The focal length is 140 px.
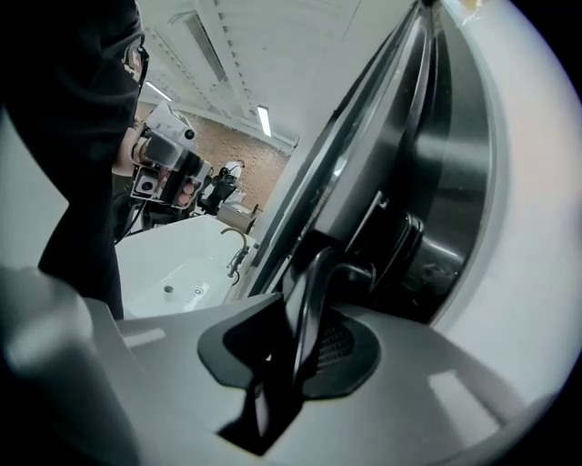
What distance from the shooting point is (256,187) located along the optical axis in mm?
2726

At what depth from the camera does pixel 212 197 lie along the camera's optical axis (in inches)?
75.86

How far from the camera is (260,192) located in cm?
274.7

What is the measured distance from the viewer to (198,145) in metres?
2.453

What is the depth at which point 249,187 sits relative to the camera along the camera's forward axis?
8.913ft

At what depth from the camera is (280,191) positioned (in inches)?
78.52

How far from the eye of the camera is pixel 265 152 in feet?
8.565

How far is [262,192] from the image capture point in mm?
2749

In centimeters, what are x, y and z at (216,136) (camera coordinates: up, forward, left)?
(202.9, 246.1, 163.5)

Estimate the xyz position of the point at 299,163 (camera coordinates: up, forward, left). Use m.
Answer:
(0.976, 1.910, -0.119)

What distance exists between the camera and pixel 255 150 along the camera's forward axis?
259.2cm

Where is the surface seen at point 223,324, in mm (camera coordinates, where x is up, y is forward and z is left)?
(-123, 147, 89)
